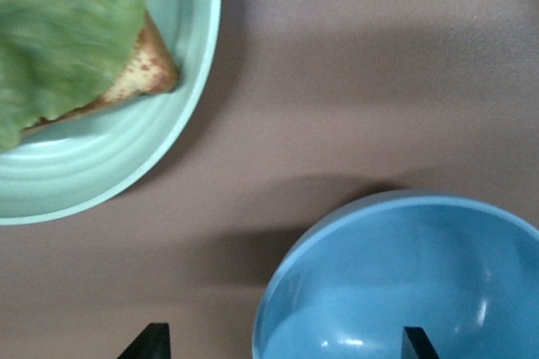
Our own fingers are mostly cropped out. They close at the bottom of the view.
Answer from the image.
Which way is the plate at [78, 163] from the fingertips, left or right, and how far?
A) 9.8 centimeters left B) 9.8 centimeters right
A
I need the approach-axis distance from the fingertips to the blue bowl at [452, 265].
A) 4.0 centimeters B) 1.9 centimeters
A
Which way should you move, and how far in each direction, so you point directly at the blue bowl?
A) 8.2 centimeters right and 2.4 centimeters down B) 8.2 centimeters left and 2.4 centimeters down C) 8.2 centimeters right and 2.4 centimeters up D) 8.2 centimeters left and 2.4 centimeters up
C
